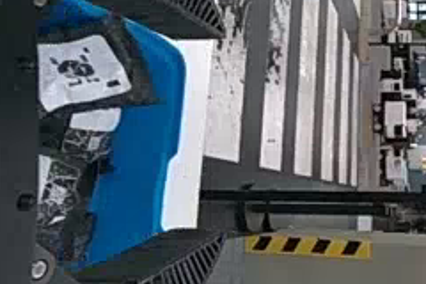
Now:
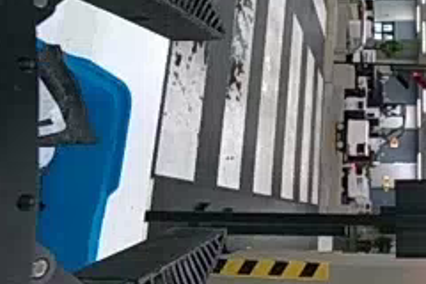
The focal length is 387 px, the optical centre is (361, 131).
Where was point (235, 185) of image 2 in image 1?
[276, 166]
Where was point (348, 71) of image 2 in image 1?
[384, 53]
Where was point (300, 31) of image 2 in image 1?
[335, 13]
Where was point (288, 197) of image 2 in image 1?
[328, 179]
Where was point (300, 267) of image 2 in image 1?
[342, 245]
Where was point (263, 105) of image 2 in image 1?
[301, 88]
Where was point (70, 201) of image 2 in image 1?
[136, 166]
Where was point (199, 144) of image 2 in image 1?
[242, 127]
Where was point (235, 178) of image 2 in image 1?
[276, 160]
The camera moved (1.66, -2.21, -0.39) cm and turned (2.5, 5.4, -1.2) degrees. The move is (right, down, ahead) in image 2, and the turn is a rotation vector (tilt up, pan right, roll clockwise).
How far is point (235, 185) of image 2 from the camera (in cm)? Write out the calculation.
Match in image 1: (276, 166)
Lens distortion: small
Corrected for the turn = (276, 166) rotated by (-2.5, -5.4, 1.2) degrees = (235, 182)
Parallax in y = 182 - 185 = -3 px, too small to triangulate
Depth by eye ≈ 289.8 cm
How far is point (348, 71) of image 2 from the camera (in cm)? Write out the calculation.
Match in image 1: (384, 53)
Lens distortion: small
Corrected for the turn = (384, 53) rotated by (-2.5, -5.4, 1.2) degrees = (349, 71)
Parallax in x = 349 - 348 = 1 px, too small to triangulate
Depth by eye ≈ 749.2 cm
